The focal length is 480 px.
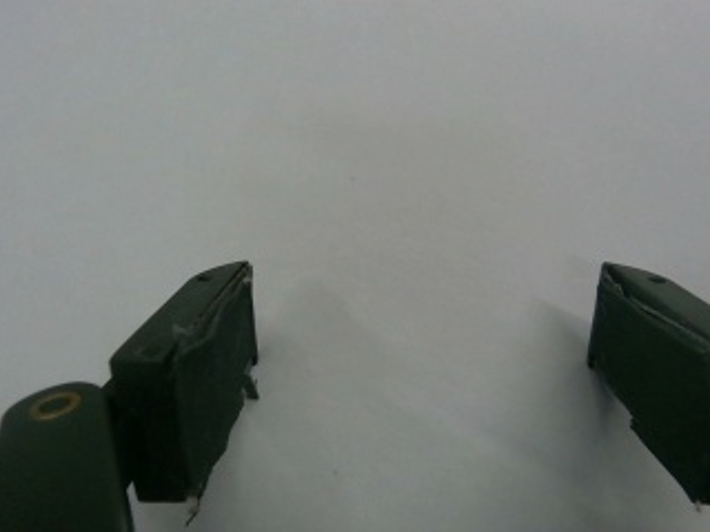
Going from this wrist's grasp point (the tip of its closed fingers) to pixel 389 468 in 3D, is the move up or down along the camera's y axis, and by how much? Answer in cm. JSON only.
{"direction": "down", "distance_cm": 3.5}

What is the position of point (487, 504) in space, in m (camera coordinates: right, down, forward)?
(0.026, 0.047, 0.094)

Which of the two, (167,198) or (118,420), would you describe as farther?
(167,198)

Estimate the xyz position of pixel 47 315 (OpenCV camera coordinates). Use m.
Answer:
(-0.071, 0.012, 0.115)

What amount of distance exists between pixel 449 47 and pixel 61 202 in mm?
124

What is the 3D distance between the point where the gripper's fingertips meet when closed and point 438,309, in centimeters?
0.6

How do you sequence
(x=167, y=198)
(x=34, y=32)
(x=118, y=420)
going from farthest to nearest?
(x=34, y=32) > (x=167, y=198) > (x=118, y=420)

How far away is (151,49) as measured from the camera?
15.9cm

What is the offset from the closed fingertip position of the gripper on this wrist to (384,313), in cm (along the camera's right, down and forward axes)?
(-0.8, 0.5, 0.1)

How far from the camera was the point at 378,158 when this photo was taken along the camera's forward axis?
13.4cm

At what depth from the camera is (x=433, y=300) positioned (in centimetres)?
11.4

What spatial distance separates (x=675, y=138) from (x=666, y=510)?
0.339 ft

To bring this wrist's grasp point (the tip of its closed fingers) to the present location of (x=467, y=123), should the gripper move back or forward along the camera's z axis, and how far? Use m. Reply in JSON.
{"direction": "forward", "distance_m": 0.029}

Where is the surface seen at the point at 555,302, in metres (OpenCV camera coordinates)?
(0.048, 0.009, 0.113)

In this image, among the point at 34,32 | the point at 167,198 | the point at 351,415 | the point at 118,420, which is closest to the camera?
the point at 118,420

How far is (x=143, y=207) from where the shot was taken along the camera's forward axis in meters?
0.129

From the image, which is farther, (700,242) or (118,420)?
(700,242)

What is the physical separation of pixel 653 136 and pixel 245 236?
12.1 cm

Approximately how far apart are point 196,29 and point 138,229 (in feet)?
0.262

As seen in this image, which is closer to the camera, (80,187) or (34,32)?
(80,187)

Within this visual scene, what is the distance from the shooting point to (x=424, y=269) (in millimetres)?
118

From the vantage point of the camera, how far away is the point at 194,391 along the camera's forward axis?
68mm

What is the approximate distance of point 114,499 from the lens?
4.9cm

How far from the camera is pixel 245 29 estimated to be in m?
0.164

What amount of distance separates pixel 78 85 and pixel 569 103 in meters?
0.151

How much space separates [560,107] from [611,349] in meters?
0.090

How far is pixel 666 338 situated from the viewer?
2.69 inches
